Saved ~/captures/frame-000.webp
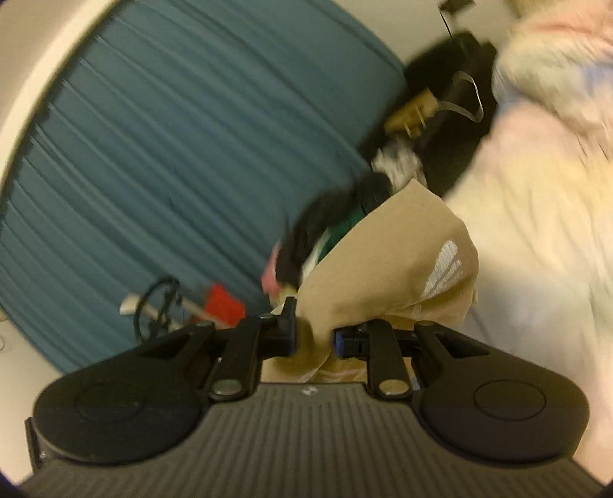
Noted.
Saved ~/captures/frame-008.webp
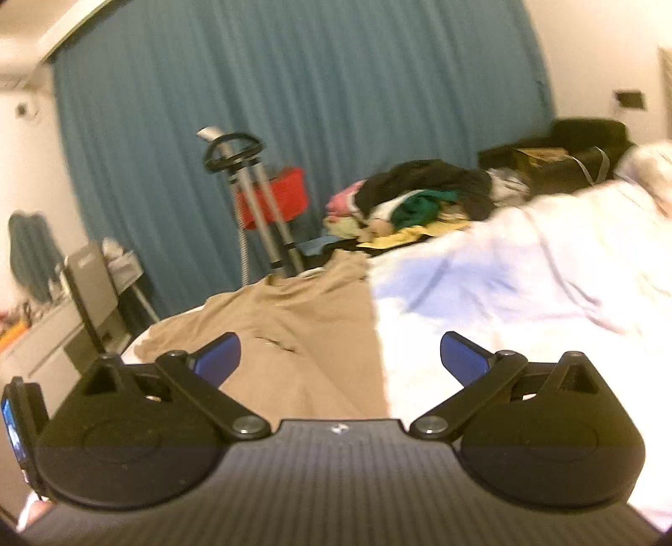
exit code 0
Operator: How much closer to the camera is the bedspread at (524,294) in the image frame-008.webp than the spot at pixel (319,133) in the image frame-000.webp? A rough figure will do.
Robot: 102 cm
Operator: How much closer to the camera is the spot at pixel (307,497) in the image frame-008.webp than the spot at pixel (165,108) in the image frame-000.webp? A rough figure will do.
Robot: 120 cm
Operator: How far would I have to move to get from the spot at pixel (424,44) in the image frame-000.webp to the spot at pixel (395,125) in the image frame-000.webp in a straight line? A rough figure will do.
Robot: ~61 cm
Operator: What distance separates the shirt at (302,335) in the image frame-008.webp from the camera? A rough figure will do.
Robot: ~46 cm
